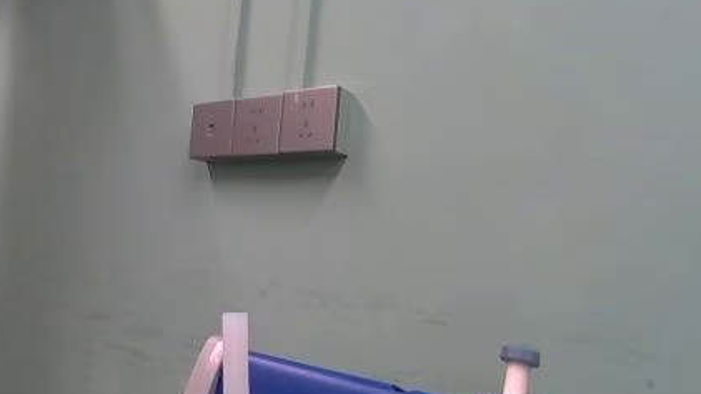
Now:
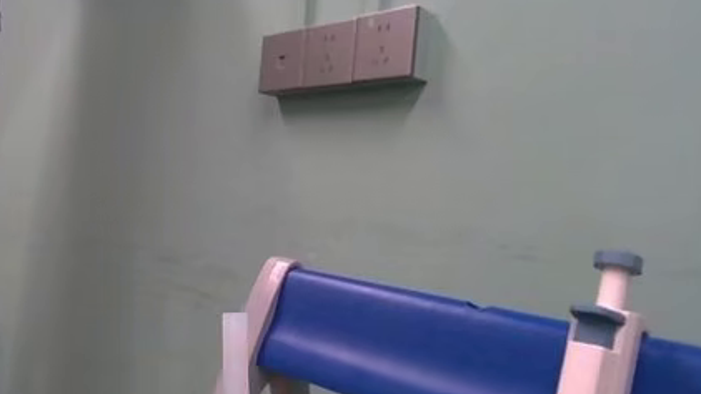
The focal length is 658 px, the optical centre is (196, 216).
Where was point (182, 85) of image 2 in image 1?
[112, 145]
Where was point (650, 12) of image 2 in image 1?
[538, 106]
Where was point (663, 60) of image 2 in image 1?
[550, 149]
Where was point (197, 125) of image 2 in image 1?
[127, 185]
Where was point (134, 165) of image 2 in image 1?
[62, 221]
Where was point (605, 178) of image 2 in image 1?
[505, 252]
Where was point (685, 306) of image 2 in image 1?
[574, 369]
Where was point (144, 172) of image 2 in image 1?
[72, 228]
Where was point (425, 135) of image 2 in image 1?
[346, 205]
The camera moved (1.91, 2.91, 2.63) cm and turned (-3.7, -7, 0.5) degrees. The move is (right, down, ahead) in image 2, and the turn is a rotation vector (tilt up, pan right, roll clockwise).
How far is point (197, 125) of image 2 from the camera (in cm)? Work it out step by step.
Same point in image 1: (127, 185)
Lens distortion: small
Corrected for the turn = (127, 185) rotated by (3.7, 7, -0.5) degrees = (207, 143)
Disparity in y = 143 − 125 = 18 px
Pixels from centre = 143 − 216 = -73 px
Depth = (focal length × move down − pixels from centre × move ahead) ÷ disparity = (658 × 2.91 − (-73) × 2.63) ÷ 18 = (1914.78 − (-191.99)) ÷ 18 = 2106.77 ÷ 18 = 117.0 cm
